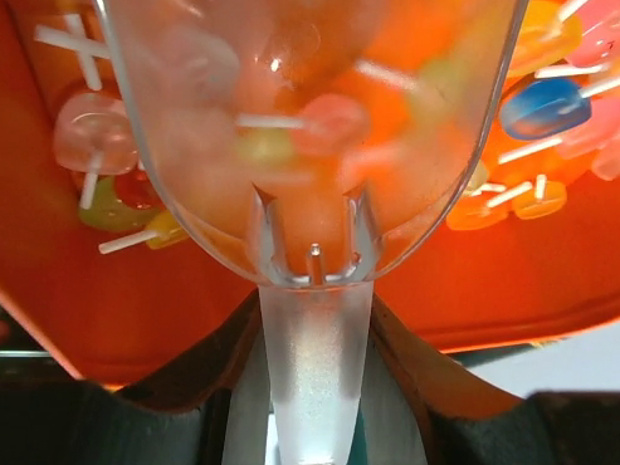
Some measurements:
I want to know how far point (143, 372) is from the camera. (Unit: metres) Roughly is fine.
0.15 metres
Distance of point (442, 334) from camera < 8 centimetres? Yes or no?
no
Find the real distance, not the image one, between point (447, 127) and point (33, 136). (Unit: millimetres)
93 millimetres
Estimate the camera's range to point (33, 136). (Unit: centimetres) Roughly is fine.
12 centimetres
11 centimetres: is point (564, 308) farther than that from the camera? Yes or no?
yes
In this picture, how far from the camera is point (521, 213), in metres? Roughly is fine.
0.20 metres
